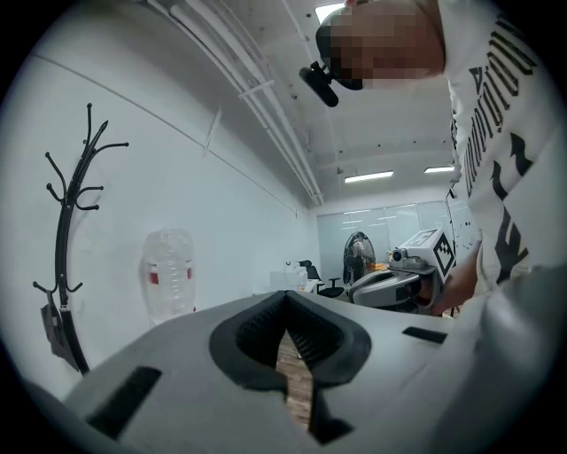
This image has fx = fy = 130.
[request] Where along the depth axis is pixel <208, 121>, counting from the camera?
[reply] roughly 107.1 centimeters
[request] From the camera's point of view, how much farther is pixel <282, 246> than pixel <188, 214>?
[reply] roughly 138.2 centimeters
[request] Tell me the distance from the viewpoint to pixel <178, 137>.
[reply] roughly 79.7 centimeters
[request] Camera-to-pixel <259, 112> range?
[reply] roughly 127.8 centimeters
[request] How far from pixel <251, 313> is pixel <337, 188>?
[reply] roughly 416.8 centimeters
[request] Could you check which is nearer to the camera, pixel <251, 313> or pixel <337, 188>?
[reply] pixel <251, 313>
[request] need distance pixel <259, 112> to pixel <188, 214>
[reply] roughly 138.1 centimeters
